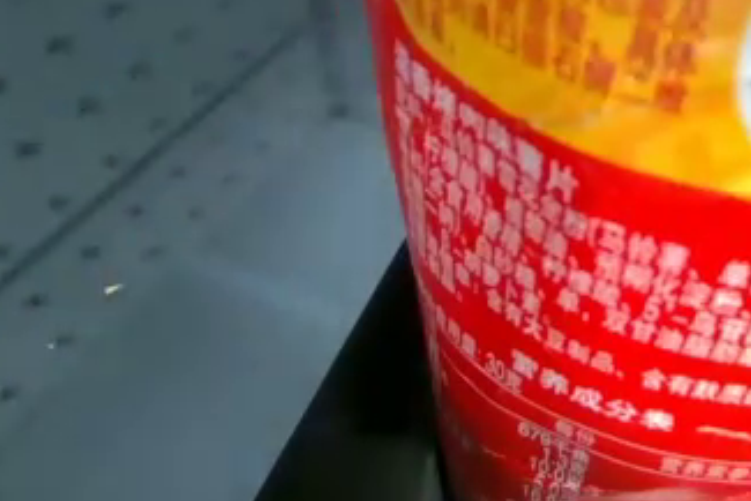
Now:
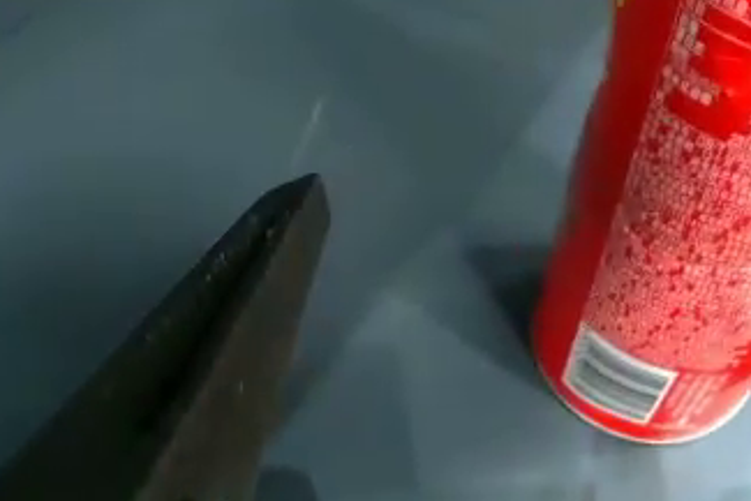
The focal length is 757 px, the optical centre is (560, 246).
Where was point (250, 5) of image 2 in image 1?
[245, 362]
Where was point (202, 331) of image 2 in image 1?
on the gripper
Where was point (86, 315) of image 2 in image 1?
out of view
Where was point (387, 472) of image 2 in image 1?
out of view
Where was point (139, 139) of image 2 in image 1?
out of view
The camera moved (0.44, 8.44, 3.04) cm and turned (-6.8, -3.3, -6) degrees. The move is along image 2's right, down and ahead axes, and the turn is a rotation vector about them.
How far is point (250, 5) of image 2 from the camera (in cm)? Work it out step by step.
Match in image 1: (245, 362)
Lens distortion: small
Without the rotation = (245, 362) rotated by (6.8, 3.3, 6) degrees = (292, 240)
Parallax in y = 240 − 5 = 235 px
Pixels from centre = 240 − 246 = -6 px
Depth = (focal length × move down − pixels from centre × move ahead) / parallax = (757 × 8.44 − (-6) × 3.04) / 235 = (6389.08 − (-18.24)) / 235 = 6407.32 / 235 = 27.3 cm
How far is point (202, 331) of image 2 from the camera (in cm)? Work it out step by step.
Match in image 1: it moves with the camera, so can't triangulate
Estimated depth ≈ 8.9 cm
